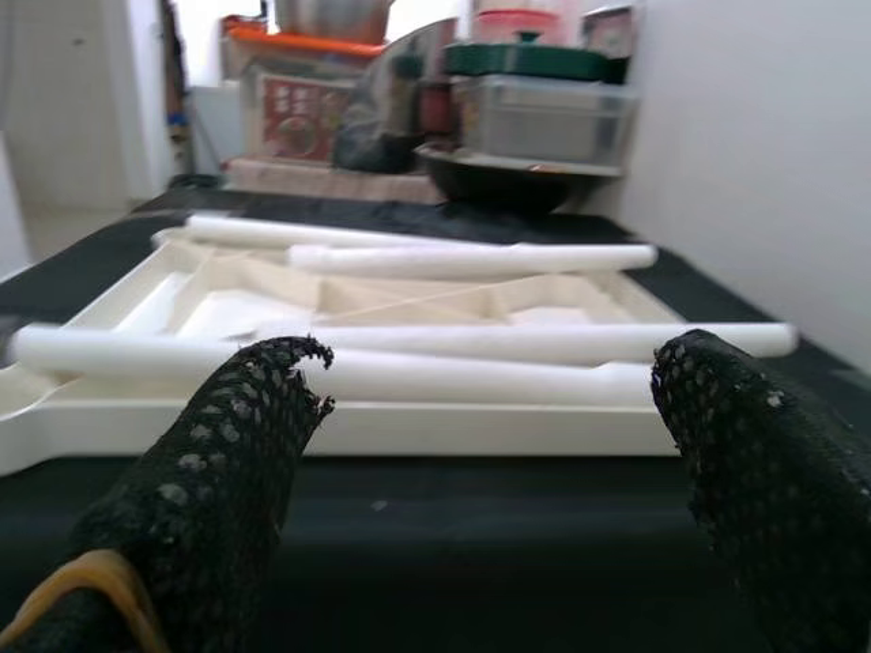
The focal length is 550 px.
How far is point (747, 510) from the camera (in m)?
0.073
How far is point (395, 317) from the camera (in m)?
0.464
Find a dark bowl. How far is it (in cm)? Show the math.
Location: (457, 176)
Endpoints: (425, 168), (566, 200)
Size in the image = √((566 - 425)² + (200 - 168)²) = 145 px
True size ≈ 27.8 cm
Depth = focal length × true size / size in the image = 550 × 27.8 / 145 = 105.4 cm
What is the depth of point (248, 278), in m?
0.540
